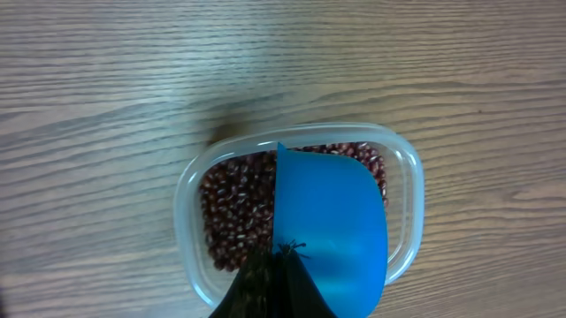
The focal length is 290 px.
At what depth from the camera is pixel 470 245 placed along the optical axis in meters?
0.305

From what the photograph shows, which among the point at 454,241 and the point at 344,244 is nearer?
the point at 344,244

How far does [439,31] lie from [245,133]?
0.628ft

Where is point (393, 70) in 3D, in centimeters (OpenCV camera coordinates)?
(9.8, -7.6, 24.8)

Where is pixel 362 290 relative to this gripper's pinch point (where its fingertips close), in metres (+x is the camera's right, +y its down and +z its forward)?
(0.030, 0.013, 0.009)

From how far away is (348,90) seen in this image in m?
0.243

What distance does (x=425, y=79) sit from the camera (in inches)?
10.06

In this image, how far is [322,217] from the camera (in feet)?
0.361

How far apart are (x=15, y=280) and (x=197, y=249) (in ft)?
0.545

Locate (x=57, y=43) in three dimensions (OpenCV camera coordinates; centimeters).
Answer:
(-15.3, -7.8, 19.4)

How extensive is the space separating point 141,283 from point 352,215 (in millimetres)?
211

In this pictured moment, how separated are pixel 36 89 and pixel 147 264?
6.06 inches

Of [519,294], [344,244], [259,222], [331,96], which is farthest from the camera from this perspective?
[519,294]

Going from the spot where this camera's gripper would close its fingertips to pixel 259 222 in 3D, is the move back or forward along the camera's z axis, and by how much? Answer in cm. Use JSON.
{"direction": "forward", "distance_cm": 11.6}

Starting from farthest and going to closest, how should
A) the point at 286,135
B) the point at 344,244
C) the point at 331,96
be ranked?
the point at 331,96, the point at 286,135, the point at 344,244

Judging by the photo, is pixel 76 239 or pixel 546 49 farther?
pixel 546 49

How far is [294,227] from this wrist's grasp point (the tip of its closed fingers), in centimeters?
1.6

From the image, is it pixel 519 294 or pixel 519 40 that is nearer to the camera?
pixel 519 40

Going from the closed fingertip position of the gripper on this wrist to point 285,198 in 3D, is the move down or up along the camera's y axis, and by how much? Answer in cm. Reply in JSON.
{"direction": "up", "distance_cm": 1.9}

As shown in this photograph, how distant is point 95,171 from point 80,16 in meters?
0.110

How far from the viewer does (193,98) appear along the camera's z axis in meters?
0.219

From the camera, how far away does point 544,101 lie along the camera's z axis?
28.6cm

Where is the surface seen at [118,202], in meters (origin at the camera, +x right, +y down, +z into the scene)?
(-0.127, 0.035, 0.223)

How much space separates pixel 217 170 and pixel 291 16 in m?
0.131

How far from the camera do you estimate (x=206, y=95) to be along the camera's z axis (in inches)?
8.68

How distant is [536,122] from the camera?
0.290 metres

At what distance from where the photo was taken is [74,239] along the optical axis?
22.2 centimetres
